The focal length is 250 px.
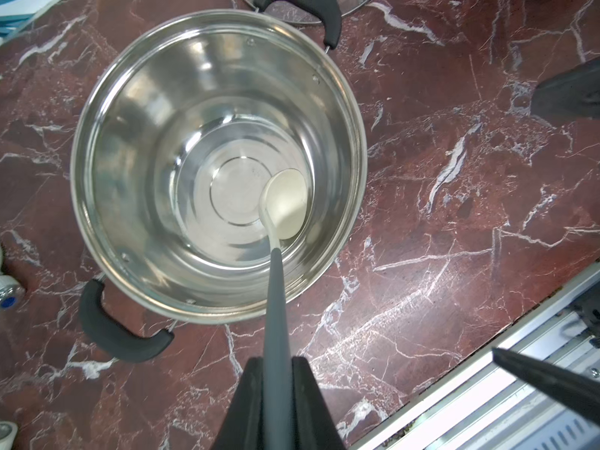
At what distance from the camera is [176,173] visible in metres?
0.31

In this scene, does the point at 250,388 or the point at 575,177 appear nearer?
the point at 250,388

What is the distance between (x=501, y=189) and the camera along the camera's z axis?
0.34 metres

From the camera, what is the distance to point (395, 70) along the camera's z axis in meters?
0.35

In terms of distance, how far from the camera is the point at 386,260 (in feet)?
1.08

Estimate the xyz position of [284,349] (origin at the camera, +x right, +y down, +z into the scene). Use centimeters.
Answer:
(-0.6, 4.1, 9.0)

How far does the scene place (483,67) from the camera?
35.6cm

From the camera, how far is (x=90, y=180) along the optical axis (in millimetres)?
215

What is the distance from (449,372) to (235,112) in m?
0.40

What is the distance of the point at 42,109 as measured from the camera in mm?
328

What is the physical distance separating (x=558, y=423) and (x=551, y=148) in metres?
0.30

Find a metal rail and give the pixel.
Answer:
[500,374]

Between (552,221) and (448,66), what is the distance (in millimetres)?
223

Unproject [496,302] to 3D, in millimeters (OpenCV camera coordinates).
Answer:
(235, 88, 331)

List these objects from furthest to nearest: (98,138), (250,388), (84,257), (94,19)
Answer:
(94,19)
(84,257)
(98,138)
(250,388)

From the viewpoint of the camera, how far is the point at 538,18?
364 millimetres

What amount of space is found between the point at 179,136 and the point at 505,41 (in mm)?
438

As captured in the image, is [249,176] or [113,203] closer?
[113,203]
